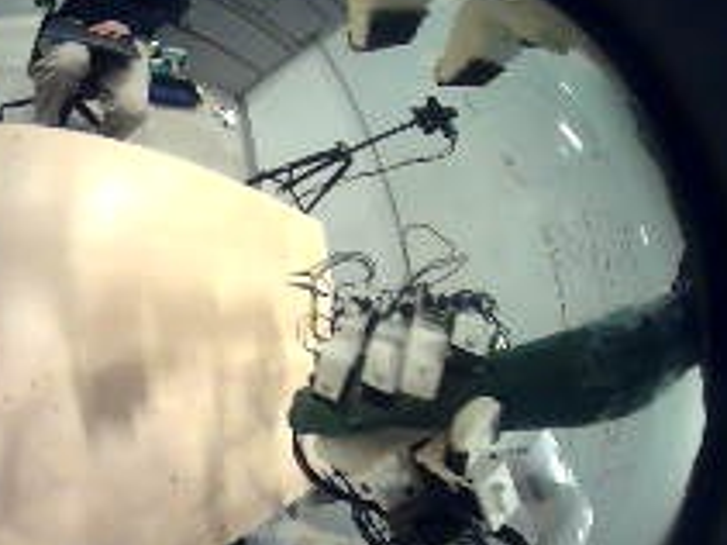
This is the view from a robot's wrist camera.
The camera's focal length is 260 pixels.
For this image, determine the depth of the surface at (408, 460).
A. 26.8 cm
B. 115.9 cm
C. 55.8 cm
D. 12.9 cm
D

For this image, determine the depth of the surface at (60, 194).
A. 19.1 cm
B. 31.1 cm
A

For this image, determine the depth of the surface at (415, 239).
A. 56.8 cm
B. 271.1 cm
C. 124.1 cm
C

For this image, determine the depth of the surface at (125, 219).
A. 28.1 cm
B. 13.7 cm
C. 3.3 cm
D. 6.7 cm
A

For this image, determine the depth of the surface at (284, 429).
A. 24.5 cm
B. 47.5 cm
B

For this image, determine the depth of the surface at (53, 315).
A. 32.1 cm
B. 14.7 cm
B

